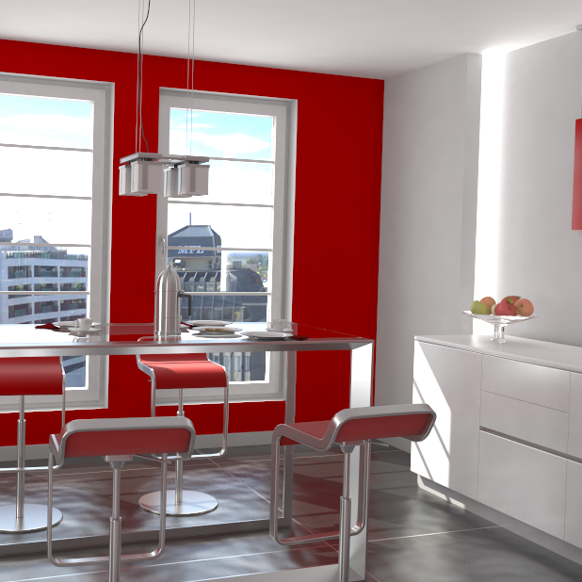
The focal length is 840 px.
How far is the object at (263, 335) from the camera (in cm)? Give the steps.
Edges: (241, 334), (292, 335)
Real size ~ 20.4 cm
Size in the image = sqrt((292 - 241)**2 + (335 - 334)**2) = 51 px
Depth = focal length * real size / size in the image = 840 * 20.4 / 51 = 336.0 cm
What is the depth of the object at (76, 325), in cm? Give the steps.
Edges: (53, 325), (101, 326)
Real size ~ 20.7 cm
Size in the image = sqrt((101 - 53)**2 + (326 - 325)**2) = 48 px
Depth = focal length * real size / size in the image = 840 * 20.7 / 48 = 362.2 cm
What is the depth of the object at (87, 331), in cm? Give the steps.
Edges: (69, 331), (101, 331)
Real size ~ 13.1 cm
Size in the image = 101 - 69 = 32 px
Depth = focal length * real size / size in the image = 840 * 13.1 / 32 = 343.9 cm
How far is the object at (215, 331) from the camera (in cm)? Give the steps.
Edges: (190, 330), (236, 332)
Real size ~ 19.5 cm
Size in the image = sqrt((236 - 190)**2 + (332 - 330)**2) = 46 px
Depth = focal length * real size / size in the image = 840 * 19.5 / 46 = 356.1 cm
